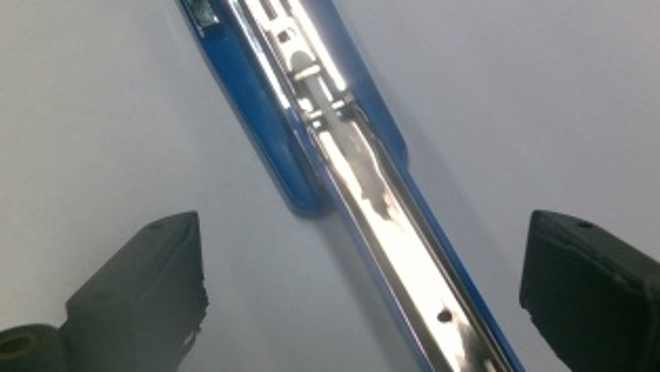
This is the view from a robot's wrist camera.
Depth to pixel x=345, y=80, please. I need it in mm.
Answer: About 157 millimetres.
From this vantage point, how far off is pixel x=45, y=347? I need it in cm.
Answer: About 6.0 centimetres.
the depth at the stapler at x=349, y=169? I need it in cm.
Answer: About 14.3 centimetres.
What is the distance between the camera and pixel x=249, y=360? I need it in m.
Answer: About 0.156 metres.
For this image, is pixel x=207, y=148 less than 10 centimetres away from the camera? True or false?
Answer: False.
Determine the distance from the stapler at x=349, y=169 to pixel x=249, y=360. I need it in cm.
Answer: About 7.6 centimetres.
